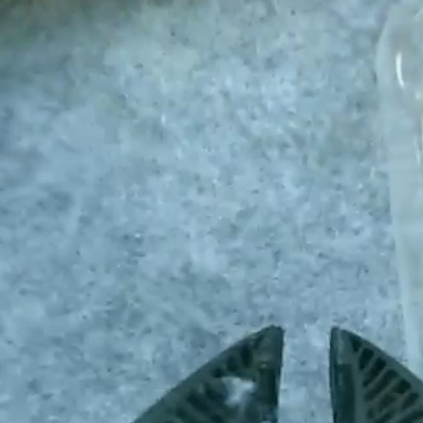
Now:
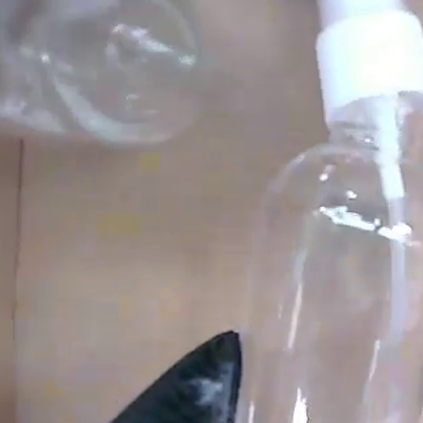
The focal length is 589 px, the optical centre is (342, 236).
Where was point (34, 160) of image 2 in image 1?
out of view
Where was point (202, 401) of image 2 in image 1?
on the gripper
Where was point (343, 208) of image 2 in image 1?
out of view
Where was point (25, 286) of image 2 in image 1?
out of view
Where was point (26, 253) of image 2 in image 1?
out of view
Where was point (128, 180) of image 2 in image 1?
out of view
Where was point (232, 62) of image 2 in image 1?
out of view
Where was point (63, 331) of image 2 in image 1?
out of view
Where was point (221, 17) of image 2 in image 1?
out of view
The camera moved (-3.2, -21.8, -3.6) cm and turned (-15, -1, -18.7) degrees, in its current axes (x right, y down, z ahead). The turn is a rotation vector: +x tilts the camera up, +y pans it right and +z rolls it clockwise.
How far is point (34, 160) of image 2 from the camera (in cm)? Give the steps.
In image 1: out of view, so can't triangulate
Depth by eye: about 14.6 cm
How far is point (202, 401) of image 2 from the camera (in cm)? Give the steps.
In image 1: it moves with the camera, so can't triangulate
Depth by eye: about 10.0 cm
